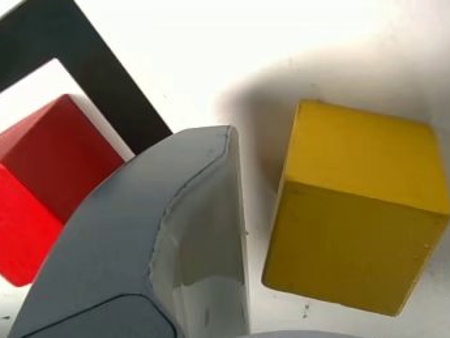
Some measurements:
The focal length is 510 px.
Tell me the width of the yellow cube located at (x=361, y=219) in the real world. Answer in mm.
~39 millimetres
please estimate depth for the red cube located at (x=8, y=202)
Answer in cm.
~14.4 centimetres
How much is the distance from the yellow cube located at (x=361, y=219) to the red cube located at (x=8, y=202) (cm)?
~9.7 centimetres
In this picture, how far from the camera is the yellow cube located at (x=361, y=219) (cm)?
~12.1 centimetres
